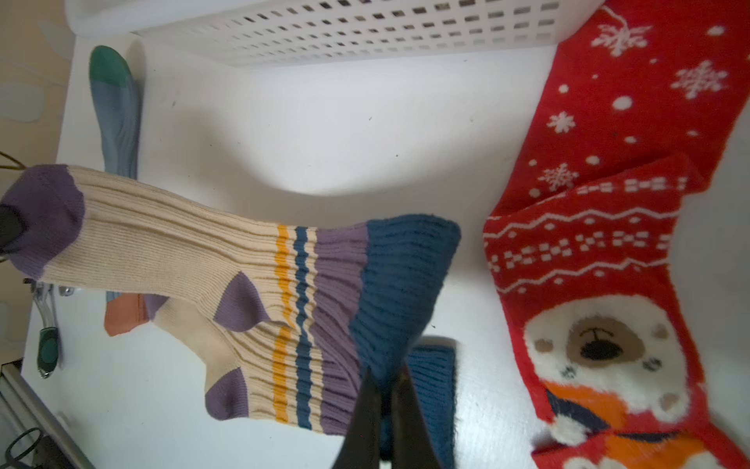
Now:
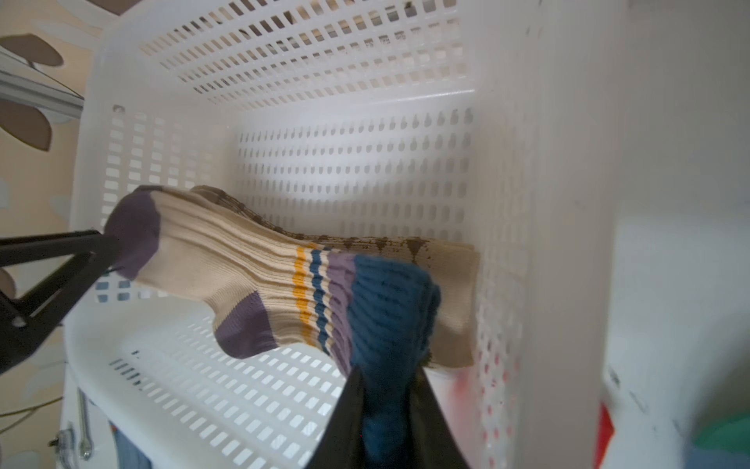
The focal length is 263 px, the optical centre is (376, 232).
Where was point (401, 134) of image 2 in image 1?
out of view
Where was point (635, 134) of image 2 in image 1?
out of view
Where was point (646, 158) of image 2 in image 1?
out of view
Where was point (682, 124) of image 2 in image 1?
out of view
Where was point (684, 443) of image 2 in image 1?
out of view
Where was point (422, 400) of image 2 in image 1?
on the gripper
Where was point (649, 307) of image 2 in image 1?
out of view
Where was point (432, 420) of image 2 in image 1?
on the gripper
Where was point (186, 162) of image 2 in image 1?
out of view
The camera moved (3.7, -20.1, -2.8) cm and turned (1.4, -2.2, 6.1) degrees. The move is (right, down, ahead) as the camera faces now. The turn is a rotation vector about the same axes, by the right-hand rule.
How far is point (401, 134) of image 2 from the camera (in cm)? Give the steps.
Same point in image 1: out of view, so can't triangulate
Depth by eye ~ 19.9 cm
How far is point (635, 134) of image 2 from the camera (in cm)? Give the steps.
Same point in image 1: out of view, so can't triangulate
Depth by eye ~ 14.4 cm
